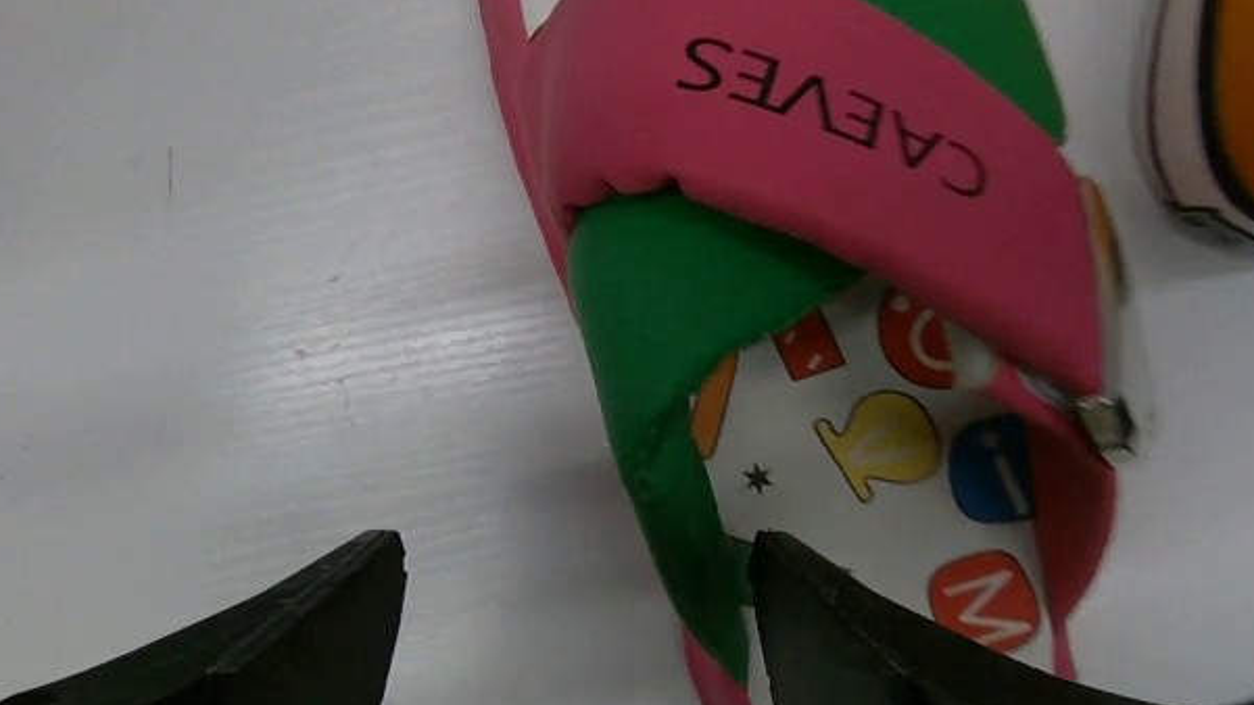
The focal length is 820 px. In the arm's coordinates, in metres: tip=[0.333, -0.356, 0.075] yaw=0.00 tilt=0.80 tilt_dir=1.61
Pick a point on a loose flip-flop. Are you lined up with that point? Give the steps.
Loose flip-flop: pixel (873, 134)
Where the gripper would land if it went straight down: (594, 500)
Gap right in the image ≈ 0.044 m
Gap up in the image ≈ 0.063 m
Image right, in the arm's axes = (cos(yaw), sin(yaw)) = (cos(0.00), sin(0.00)) = (1.000, 0.000)
Image up, in the arm's axes = (-sin(yaw), cos(yaw)) = (0.000, 1.000)
Move = gap right × image right + gap up × image up = 0.044 × (1.000, 0.000) + 0.063 × (0.000, 1.000) = (0.044, 0.063) m
Goal = tip + move = (0.333, -0.356) + (0.044, 0.063) = (0.377, -0.293) m
Distance to move = √(0.044² + 0.063²) = 0.077 m
Lined up (within 0.02 m)? 0.077 ≥ 0.02, so no
